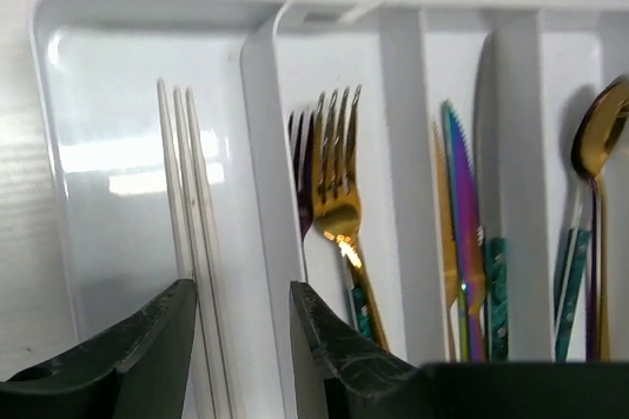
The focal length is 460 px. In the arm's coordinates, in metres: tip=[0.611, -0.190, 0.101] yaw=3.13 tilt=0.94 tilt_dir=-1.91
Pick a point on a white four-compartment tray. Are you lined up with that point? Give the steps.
White four-compartment tray: pixel (257, 55)
Where the gripper would land if lowered vertically: (187, 273)
Error right in the image ≈ 0.025 m
Error up in the image ≈ 0.095 m
Image right, in the arm's axes = (cos(yaw), sin(yaw)) = (cos(3.13), sin(3.13)) = (-1.000, 0.012)
Image up, in the arm's axes = (-sin(yaw), cos(yaw)) = (-0.012, -1.000)
Move = error right × image right + error up × image up = 0.025 × (-1.000, 0.012) + 0.095 × (-0.012, -1.000) = (-0.026, -0.095) m
Goal = tip + move = (0.611, -0.190) + (-0.026, -0.095) = (0.585, -0.285) m
Length of the move = √((-0.026)² + (-0.095)²) = 0.098 m
Lined up (within 0.02 m)? 0.098 ≥ 0.02, so no
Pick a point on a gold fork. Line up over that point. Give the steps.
Gold fork: pixel (335, 199)
Where the gripper would land if lowered vertically: (187, 273)
Error right in the image ≈ 0.071 m
Error up in the image ≈ 0.035 m
Image right, in the arm's axes = (cos(yaw), sin(yaw)) = (cos(3.13), sin(3.13)) = (-1.000, 0.012)
Image up, in the arm's axes = (-sin(yaw), cos(yaw)) = (-0.012, -1.000)
Move = error right × image right + error up × image up = 0.071 × (-1.000, 0.012) + 0.035 × (-0.012, -1.000) = (-0.071, -0.034) m
Goal = tip + move = (0.611, -0.190) + (-0.071, -0.034) = (0.540, -0.224) m
Length of the move = √((-0.071)² + (-0.034)²) = 0.079 m
Lined up before the move (within 0.02 m)? 0.079 ≥ 0.02, so no
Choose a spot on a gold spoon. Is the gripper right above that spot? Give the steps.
Gold spoon: pixel (602, 124)
Where the gripper would land if lowered vertically: (187, 273)
Error right in the image ≈ 0.253 m
Error up in the image ≈ 0.086 m
Image right, in the arm's axes = (cos(yaw), sin(yaw)) = (cos(3.13), sin(3.13)) = (-1.000, 0.012)
Image up, in the arm's axes = (-sin(yaw), cos(yaw)) = (-0.012, -1.000)
Move = error right × image right + error up × image up = 0.253 × (-1.000, 0.012) + 0.086 × (-0.012, -1.000) = (-0.254, -0.083) m
Goal = tip + move = (0.611, -0.190) + (-0.254, -0.083) = (0.357, -0.273) m
Length of the move = √((-0.254)² + (-0.083)²) = 0.267 m
Lined up (within 0.02 m)? 0.267 ≥ 0.02, so no
